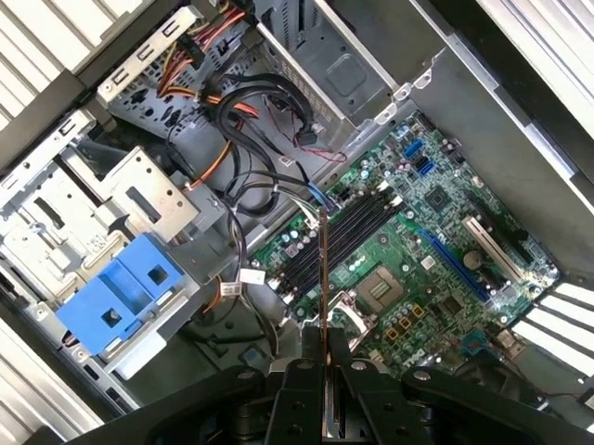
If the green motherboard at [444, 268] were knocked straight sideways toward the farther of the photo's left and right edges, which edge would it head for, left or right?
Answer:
Left
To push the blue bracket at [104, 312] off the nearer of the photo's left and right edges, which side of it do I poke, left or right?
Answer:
Right
